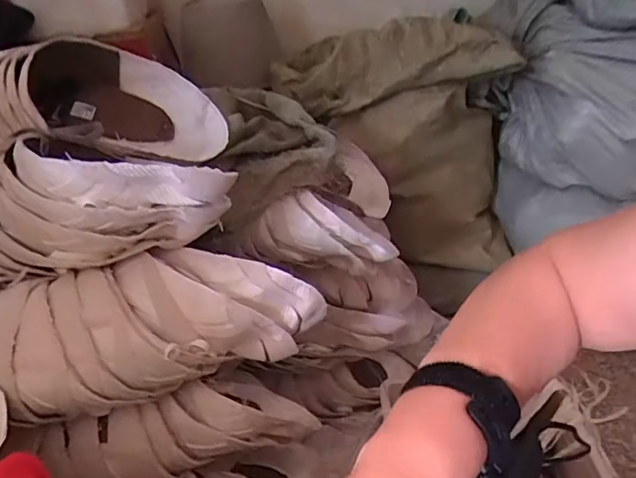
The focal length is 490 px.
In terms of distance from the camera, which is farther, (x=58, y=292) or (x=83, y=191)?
(x=58, y=292)

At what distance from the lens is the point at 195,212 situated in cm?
50.6

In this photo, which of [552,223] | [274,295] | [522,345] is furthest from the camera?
[552,223]

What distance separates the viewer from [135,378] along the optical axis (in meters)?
0.521

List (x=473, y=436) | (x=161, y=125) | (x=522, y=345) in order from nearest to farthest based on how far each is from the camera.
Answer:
(x=473, y=436), (x=522, y=345), (x=161, y=125)

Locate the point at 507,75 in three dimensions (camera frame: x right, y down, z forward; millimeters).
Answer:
(458, -394, 1196)

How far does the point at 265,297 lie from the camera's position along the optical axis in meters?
0.577

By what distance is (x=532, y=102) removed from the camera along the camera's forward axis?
1243mm

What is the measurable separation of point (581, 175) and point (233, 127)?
2.821 ft

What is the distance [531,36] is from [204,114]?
43.98 inches

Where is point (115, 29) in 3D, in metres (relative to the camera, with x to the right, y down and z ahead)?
(-0.388, -0.399, 0.946)

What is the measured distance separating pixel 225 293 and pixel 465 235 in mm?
838

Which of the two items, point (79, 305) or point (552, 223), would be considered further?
point (552, 223)

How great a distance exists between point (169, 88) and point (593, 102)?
2.920ft

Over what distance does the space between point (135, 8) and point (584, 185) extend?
105.0cm

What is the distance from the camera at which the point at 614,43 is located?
104.1 cm

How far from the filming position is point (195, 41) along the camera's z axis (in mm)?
1068

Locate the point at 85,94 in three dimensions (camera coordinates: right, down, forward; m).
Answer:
(-0.289, -0.179, 0.615)

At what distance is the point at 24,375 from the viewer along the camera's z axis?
1.552 ft

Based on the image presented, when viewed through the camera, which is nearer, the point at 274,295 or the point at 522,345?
the point at 522,345

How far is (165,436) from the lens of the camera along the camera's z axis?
581 millimetres

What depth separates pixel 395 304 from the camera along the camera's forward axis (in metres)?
1.051

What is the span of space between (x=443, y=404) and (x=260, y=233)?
1.470 ft
